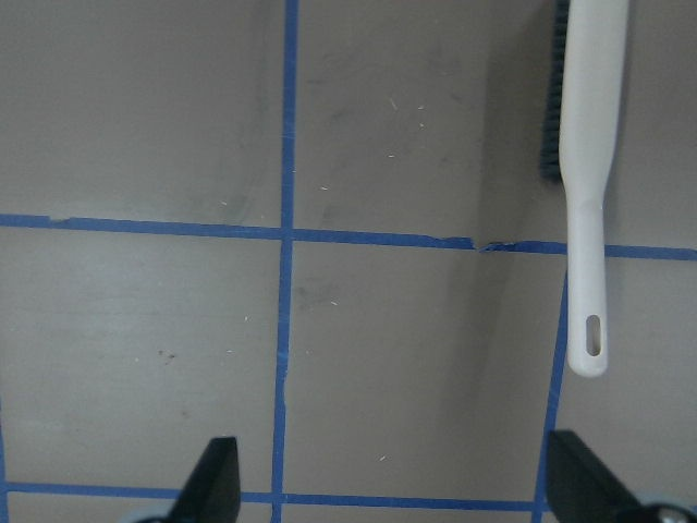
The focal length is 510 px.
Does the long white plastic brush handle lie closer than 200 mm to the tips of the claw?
No.
